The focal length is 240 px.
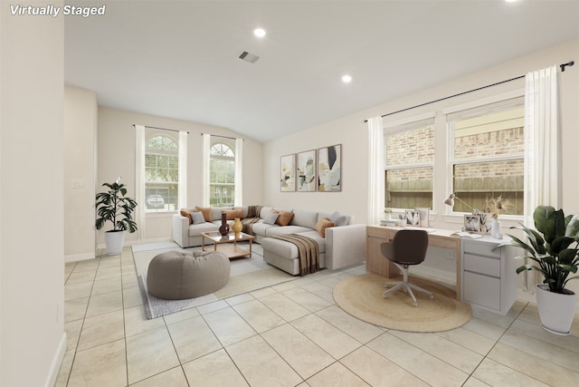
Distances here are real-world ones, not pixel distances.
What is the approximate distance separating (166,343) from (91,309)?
3.97 feet

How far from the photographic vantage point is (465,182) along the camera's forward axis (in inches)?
135

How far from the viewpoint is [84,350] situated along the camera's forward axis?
6.21 ft

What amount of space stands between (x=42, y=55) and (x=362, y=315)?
3.17 metres

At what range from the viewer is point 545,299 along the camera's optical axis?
2.21 meters

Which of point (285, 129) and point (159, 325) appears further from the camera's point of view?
point (285, 129)

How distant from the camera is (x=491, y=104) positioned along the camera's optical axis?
3.12m

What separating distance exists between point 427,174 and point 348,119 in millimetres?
1890

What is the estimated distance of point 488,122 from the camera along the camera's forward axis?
10.5ft

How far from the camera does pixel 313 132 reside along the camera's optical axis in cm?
575

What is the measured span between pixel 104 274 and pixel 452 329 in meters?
4.48

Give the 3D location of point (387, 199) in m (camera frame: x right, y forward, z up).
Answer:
(1.79, 4.39, -0.12)

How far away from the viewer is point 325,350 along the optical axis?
6.25 feet

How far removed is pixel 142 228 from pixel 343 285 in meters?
4.77

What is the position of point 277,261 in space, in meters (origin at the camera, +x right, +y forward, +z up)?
(-0.19, 3.79, -1.07)

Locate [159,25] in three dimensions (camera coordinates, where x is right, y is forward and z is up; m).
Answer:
(-1.54, 2.87, 1.99)

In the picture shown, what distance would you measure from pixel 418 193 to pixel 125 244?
6.08m

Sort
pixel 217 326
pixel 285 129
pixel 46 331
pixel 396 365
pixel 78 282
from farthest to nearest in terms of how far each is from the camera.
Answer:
pixel 285 129, pixel 78 282, pixel 217 326, pixel 396 365, pixel 46 331

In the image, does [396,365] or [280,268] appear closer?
[396,365]

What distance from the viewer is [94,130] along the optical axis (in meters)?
4.60

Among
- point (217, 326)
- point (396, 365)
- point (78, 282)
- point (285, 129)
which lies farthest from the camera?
point (285, 129)

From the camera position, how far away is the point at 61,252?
73.2 inches
